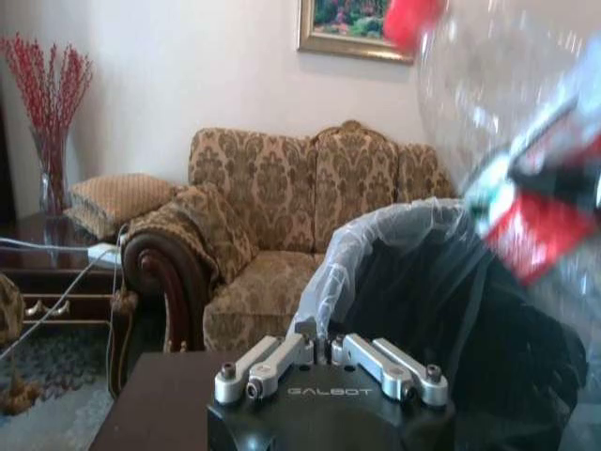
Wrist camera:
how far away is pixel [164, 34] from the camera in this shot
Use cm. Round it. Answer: 196 centimeters, roughly.
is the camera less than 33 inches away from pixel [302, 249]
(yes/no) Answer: No
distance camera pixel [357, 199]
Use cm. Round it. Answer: 194 centimeters.
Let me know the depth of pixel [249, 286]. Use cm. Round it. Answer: Looks like 138 centimeters.
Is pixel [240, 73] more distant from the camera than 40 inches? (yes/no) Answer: Yes
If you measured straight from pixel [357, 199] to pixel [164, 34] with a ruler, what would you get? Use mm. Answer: Around 1470 millimeters.
